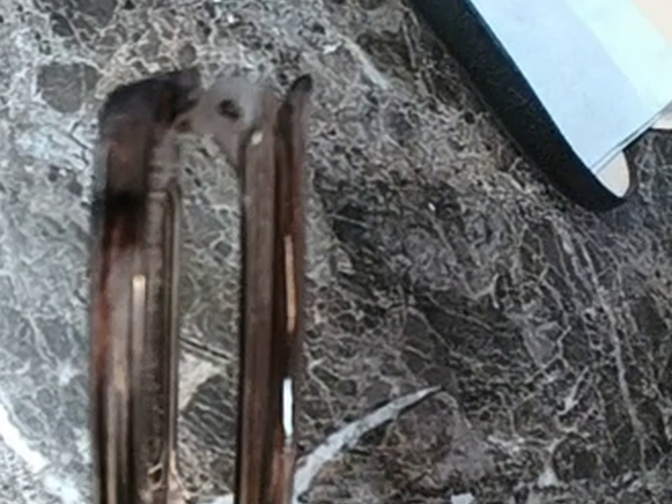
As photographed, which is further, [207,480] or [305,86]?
[305,86]

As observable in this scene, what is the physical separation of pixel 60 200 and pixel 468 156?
110 millimetres

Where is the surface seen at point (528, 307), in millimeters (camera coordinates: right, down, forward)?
(52, 15, 184)

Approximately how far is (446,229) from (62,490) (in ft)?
0.392

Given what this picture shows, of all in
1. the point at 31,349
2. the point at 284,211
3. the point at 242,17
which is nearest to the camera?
the point at 284,211

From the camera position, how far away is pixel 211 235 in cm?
17.5

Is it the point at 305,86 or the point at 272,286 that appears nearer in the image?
the point at 272,286

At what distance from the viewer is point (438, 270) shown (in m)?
0.182

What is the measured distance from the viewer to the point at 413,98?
18.8cm

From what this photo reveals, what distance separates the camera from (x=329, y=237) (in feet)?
0.588

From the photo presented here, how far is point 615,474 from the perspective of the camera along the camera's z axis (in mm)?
181

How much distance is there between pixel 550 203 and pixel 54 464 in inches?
5.85

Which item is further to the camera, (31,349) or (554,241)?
(554,241)

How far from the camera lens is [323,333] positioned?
176 millimetres

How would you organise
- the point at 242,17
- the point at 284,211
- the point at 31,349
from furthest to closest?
1. the point at 242,17
2. the point at 31,349
3. the point at 284,211

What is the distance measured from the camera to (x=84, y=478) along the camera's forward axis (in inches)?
6.36

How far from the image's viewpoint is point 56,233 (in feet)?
0.555

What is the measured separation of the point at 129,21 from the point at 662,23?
0.498 ft

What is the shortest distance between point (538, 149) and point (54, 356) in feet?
0.409

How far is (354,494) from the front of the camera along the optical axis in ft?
0.560

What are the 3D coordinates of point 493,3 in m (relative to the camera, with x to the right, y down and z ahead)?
(0.045, -0.066, 0.181)

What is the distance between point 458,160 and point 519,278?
0.117ft

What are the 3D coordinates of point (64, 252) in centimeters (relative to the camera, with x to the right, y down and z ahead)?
(-6.9, 0.0, 16.9)
